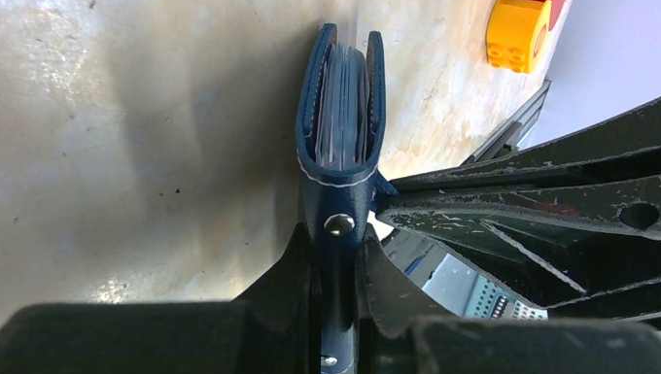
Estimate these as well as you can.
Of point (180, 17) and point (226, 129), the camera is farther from point (226, 129).
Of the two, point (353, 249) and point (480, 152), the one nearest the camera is point (353, 249).
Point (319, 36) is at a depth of 13 centimeters.
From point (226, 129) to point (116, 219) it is 4 centimeters.
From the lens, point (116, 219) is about 10 centimeters away.
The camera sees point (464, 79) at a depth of 29 centimeters.
